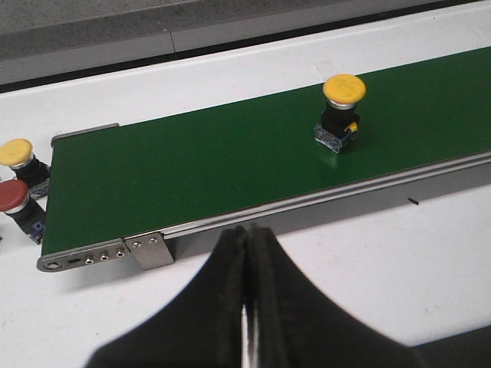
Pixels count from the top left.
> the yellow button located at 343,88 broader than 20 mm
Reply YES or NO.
YES
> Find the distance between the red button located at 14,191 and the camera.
38.6 cm
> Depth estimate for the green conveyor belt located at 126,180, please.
39.1 cm
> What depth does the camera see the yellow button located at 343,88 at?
35.0 cm
